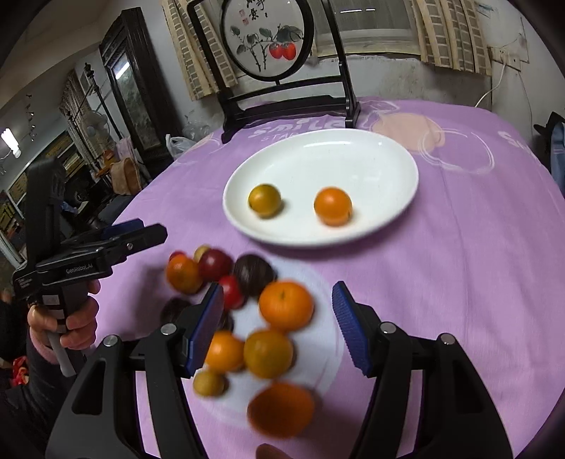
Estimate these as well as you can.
[INFO] sensor-to-spot at pixel [299, 93] distance: 98.6 cm
[INFO] the spot at pixel [352, 189] z distance from camera: 26.1 cm
[INFO] the spot at pixel [310, 362] z distance from camera: 14.6 cm
[INFO] straight-line distance the spot at pixel [352, 189] to the spot at pixel [295, 140]: 15.5 cm
[INFO] the spot at pixel [402, 274] or the spot at pixel [332, 101] in front: the spot at pixel [402, 274]
[INFO] sensor-to-spot at pixel [148, 209] distance: 39.9 cm
[INFO] 3D dist the spot at pixel [332, 101] to the spot at pixel [310, 362]: 50.1 cm
